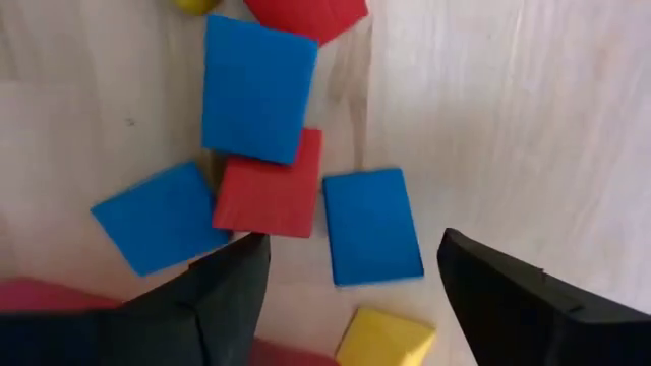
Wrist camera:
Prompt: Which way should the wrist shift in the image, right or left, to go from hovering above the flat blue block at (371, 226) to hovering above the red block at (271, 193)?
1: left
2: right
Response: 1: left

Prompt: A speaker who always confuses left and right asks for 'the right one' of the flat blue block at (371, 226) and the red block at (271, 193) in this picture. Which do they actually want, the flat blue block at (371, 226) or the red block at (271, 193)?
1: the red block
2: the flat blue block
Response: 1: the red block

